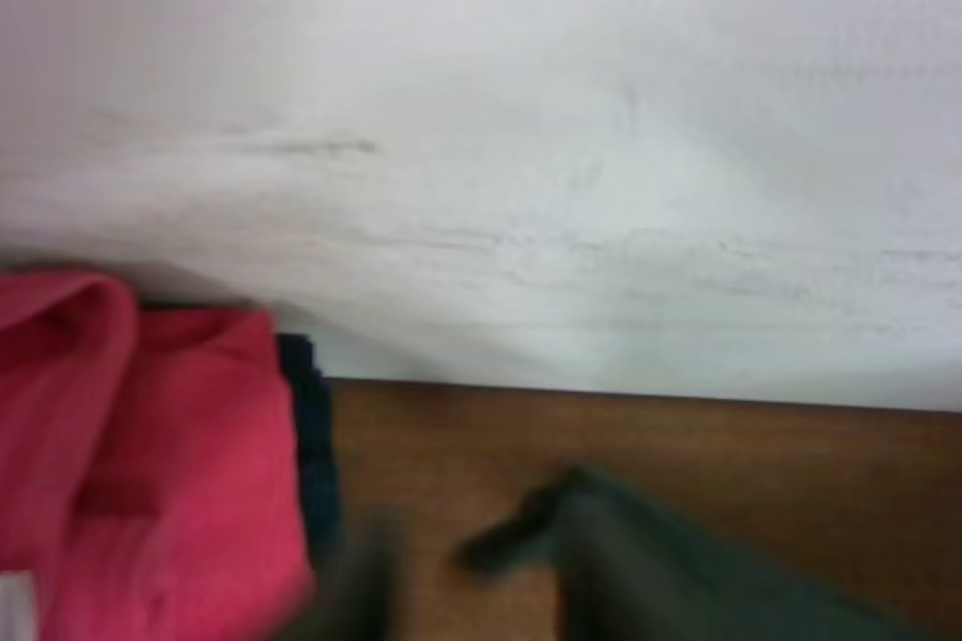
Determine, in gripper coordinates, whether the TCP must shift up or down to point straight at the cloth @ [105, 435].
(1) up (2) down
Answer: 2
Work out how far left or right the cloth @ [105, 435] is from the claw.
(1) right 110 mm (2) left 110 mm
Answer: 2
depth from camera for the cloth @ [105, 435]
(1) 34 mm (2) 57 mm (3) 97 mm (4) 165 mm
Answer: 4
